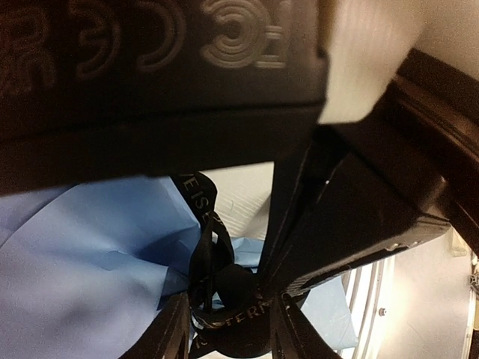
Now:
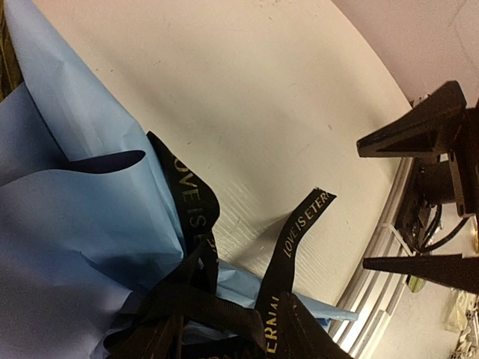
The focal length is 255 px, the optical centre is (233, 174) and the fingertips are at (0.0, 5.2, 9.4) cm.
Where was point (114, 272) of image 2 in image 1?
[149, 256]
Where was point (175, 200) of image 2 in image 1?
[180, 191]
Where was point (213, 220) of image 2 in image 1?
[213, 198]
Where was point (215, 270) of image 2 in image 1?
[228, 239]
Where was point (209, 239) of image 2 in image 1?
[215, 217]
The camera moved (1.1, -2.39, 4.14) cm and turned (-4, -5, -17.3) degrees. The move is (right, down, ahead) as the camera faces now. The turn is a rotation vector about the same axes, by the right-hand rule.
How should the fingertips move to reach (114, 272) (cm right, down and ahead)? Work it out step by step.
Match in image 1: (149, 256)
Lens distortion: too large to triangulate
Depth by eye ~ 11.4 cm
Right of the camera ~ -6.1 cm
Down from the camera ~ 5.0 cm
Offset = (right, down, depth) - fingertips = (-6.1, 5.0, 11.4) - (0.0, 5.2, 9.4) = (-6.1, -0.2, 2.0) cm
Between the fingers? no
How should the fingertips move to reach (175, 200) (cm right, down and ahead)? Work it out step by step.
Match in image 1: (180, 191)
Lens distortion: small
Corrected for the turn = (180, 191) rotated by (4, 5, 17.3) degrees = (203, 160)
Parallax in y = 160 - 200 = -40 px
Pixels from centre = 160 - 174 = -14 px
Depth = (focal length * move down - pixels from centre * move ahead) / parallax = (255 * (-2.39) - (-14) * 4.14) / (-40) = (-609.45 - (-57.96)) / (-40) = -551.49 / (-40) = 13.8 cm
Right of the camera = (x - centre x) * depth / focal length = (175 - 233) * 13.8 / 255 = -3.1 cm
Down from the camera = (y - centre y) * depth / focal length = (200 - 174) * 13.8 / 255 = 1.4 cm
Offset = (right, down, depth) - fingertips = (-3.1, 1.4, 13.8) - (0.0, 5.2, 9.4) = (-3.1, -3.8, 4.4) cm
Between the fingers? no
